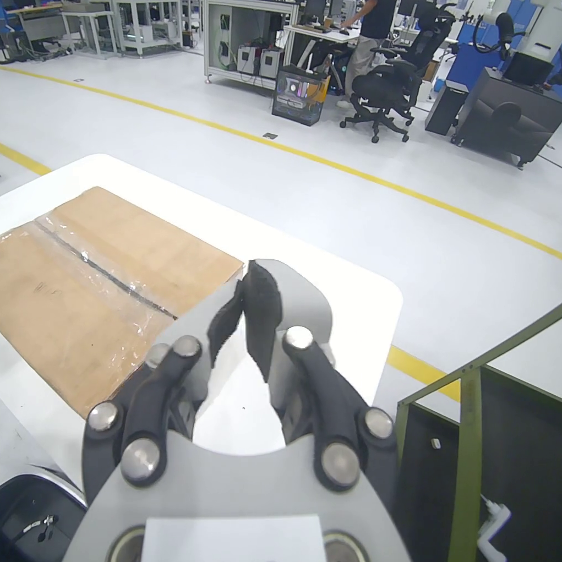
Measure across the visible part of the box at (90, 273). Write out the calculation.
Actual size ≈ 24.1 cm
Edges: (14, 347), (152, 214)
Size in the image = √((152 - 14)² + (347 - 214)²) = 192 px
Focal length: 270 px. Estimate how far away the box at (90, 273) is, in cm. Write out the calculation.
Depth = focal length × actual size / size in the image = 270 × 24.1 / 192 = 33.9 cm
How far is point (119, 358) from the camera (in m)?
0.264
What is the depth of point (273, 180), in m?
1.945
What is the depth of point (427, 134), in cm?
280.4
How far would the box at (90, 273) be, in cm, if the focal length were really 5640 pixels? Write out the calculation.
Depth = focal length × actual size / size in the image = 5640 × 24.1 / 192 = 707.9 cm
